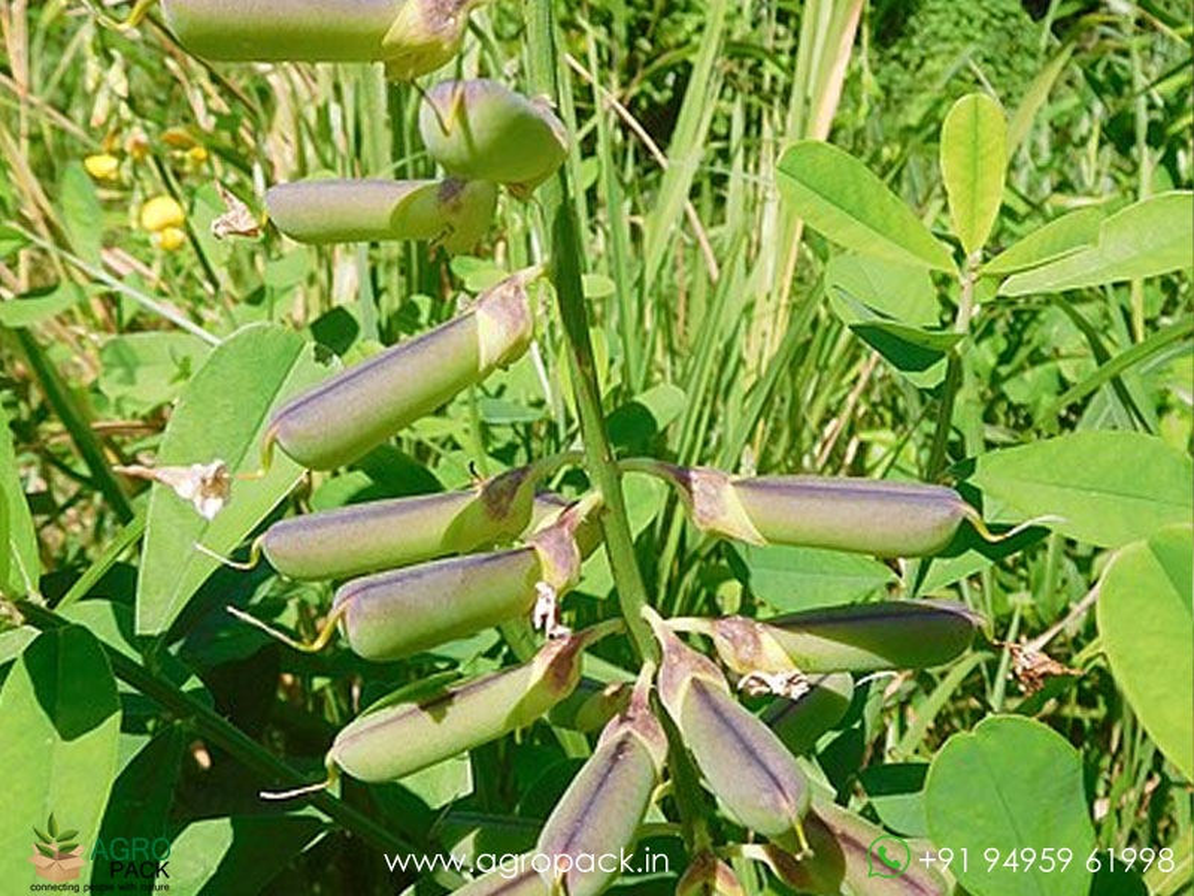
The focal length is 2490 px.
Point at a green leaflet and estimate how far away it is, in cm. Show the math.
Location: (855, 206)
Endpoints: (782, 157), (952, 269)
Size in the image = √((952 - 782)² + (269 - 157)²) = 204 px
True size ≈ 3.3 cm
Distance = focal length · true size / size in the image = 2490 · 3.3 / 204 = 40.3 cm
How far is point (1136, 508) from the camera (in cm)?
37.8
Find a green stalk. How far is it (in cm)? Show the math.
Location: (230, 739)
Endpoints: (21, 605), (457, 883)
Size in the image = √((457 - 21)² + (883 - 605)²) = 517 px
True size ≈ 9.0 cm
Distance = focal length · true size / size in the image = 2490 · 9.0 / 517 = 43.3 cm
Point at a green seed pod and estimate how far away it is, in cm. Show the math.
Location: (823, 509)
Endpoints: (652, 468), (972, 515)
Size in the image = √((972 - 652)² + (515 - 468)²) = 323 px
True size ≈ 4.9 cm
Distance = focal length · true size / size in the image = 2490 · 4.9 / 323 = 37.8 cm
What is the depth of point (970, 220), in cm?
41.6
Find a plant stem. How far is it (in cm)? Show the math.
Location: (952, 369)
Endpoints: (932, 480), (976, 253)
Size in the image = √((976 - 932)² + (480 - 253)²) = 231 px
True size ≈ 3.9 cm
Distance = focal length · true size / size in the image = 2490 · 3.9 / 231 = 42.0 cm
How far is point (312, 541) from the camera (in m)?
0.37
